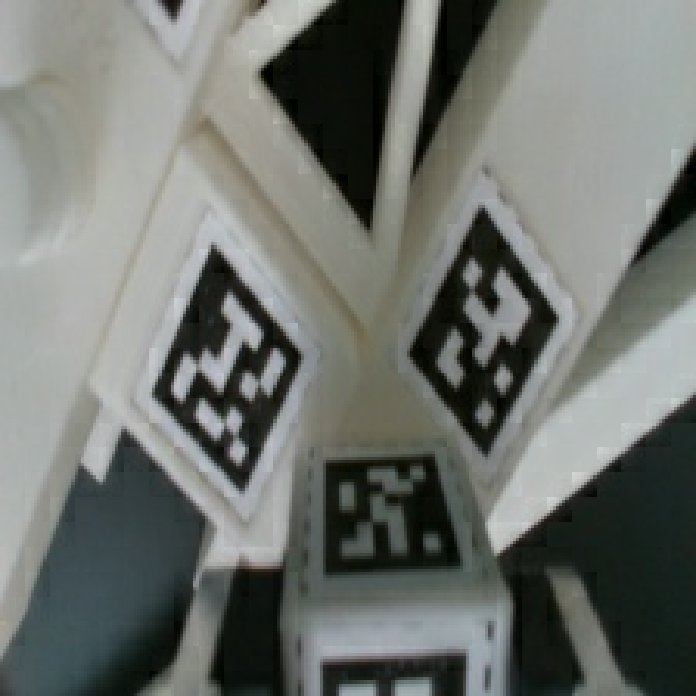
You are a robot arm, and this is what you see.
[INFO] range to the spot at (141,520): 20.1 cm
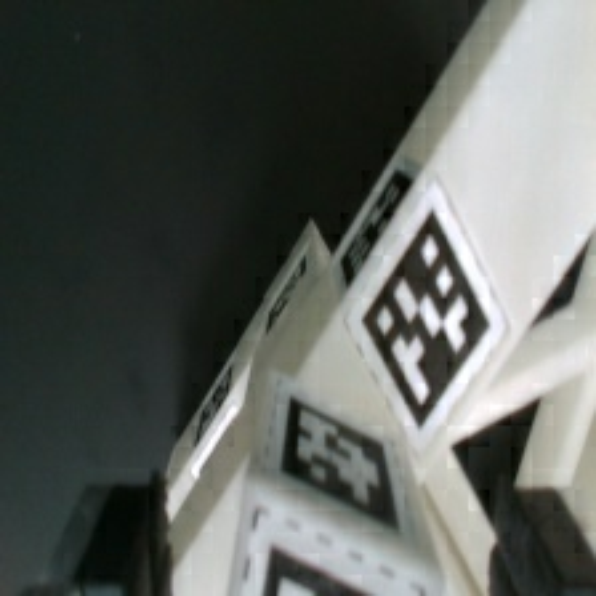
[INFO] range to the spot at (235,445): 10.5 cm
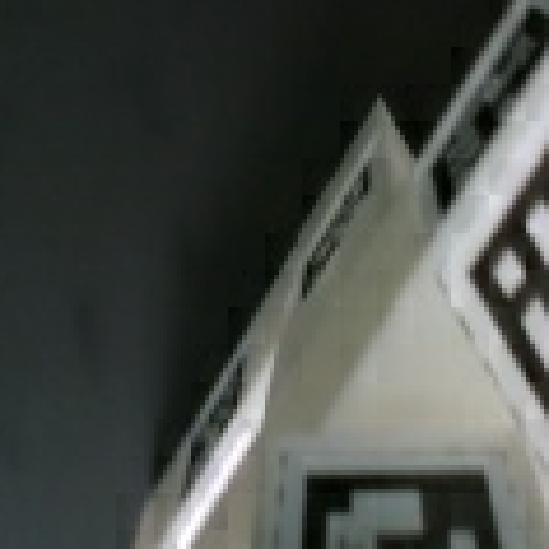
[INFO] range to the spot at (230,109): 18.7 cm
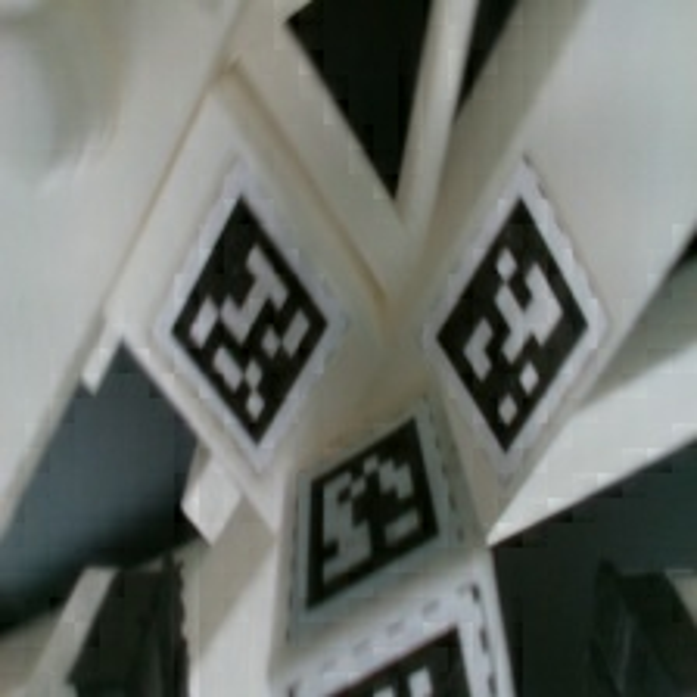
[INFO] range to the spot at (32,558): 20.5 cm
